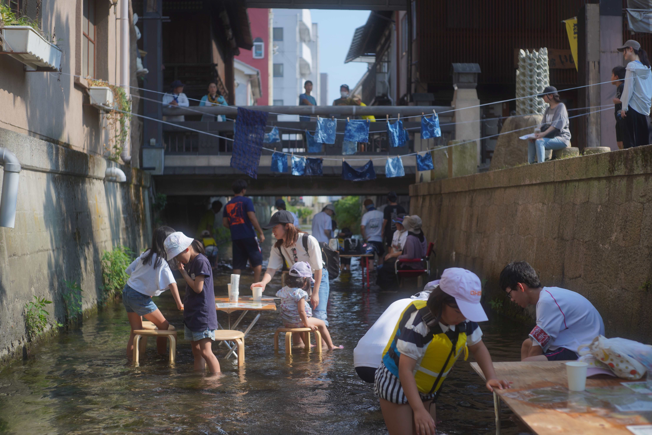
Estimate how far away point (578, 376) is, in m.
2.93
